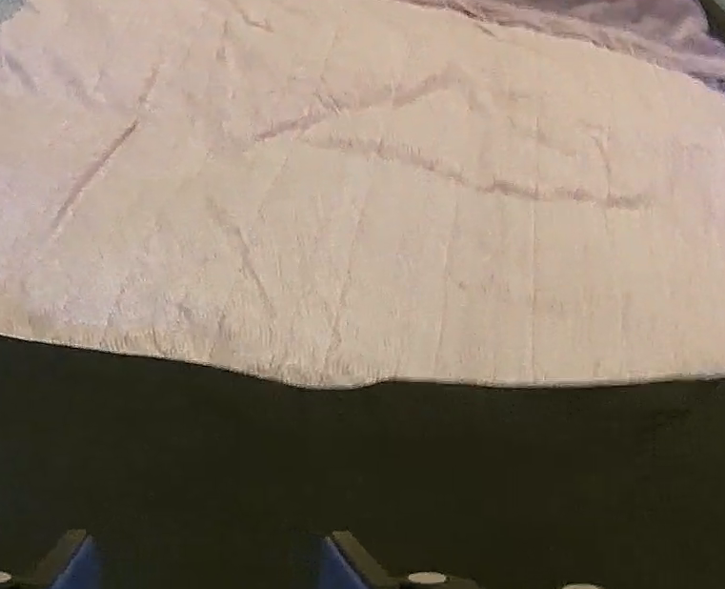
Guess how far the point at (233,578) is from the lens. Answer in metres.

0.332 metres.

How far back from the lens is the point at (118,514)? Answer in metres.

I'd say 0.342 metres.

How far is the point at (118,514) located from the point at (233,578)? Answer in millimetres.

approx 69 millimetres

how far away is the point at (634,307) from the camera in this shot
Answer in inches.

Roughly 20.7 inches from the viewpoint.

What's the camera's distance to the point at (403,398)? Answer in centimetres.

Its depth is about 41.0 centimetres.

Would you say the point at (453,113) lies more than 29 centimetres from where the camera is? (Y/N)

Y

